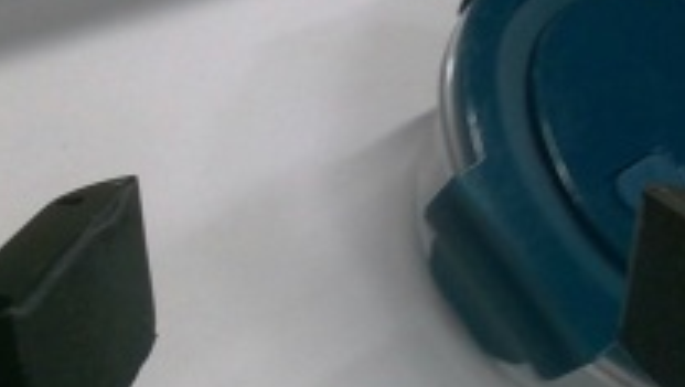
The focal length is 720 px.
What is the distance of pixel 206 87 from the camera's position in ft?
0.76

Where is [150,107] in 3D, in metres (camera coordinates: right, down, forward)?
(-0.059, -0.026, 0.222)

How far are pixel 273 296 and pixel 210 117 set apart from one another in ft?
0.20

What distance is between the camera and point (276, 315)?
200 millimetres

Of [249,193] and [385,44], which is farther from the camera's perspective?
[385,44]

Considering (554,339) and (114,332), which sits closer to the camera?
(114,332)

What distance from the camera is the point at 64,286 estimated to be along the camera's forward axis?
80 mm

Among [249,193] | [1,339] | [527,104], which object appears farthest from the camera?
[249,193]

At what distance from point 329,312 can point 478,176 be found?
6.6 cm

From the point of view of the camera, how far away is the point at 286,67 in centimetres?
24.7

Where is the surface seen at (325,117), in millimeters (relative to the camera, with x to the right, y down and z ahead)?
(-6, -25, 241)

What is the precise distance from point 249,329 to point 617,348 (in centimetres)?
9.5

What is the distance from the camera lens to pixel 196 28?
0.24 meters

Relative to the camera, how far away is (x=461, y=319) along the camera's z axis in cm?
21.6

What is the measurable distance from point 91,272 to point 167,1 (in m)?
0.18

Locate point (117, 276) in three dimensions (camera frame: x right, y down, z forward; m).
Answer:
(-0.030, 0.011, 0.095)

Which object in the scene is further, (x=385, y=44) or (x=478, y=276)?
(x=385, y=44)

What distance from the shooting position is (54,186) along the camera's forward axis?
19.9cm

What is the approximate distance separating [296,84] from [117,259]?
15.6cm

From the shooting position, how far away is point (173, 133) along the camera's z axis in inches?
8.67

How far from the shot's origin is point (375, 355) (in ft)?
0.67

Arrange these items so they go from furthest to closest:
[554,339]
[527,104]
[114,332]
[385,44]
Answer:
[385,44], [527,104], [554,339], [114,332]

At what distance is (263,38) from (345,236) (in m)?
0.08
